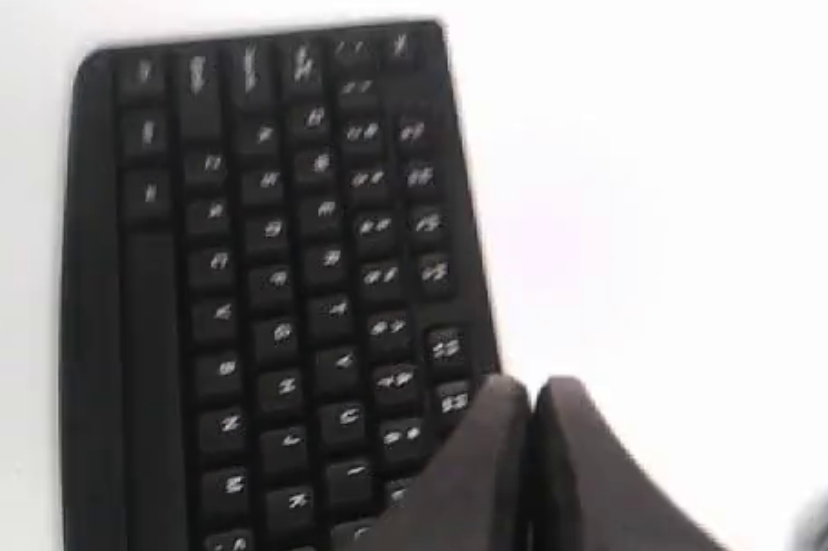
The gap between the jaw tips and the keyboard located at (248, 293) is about 216 mm.
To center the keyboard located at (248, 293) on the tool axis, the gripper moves 94 mm to the left and 54 mm down.
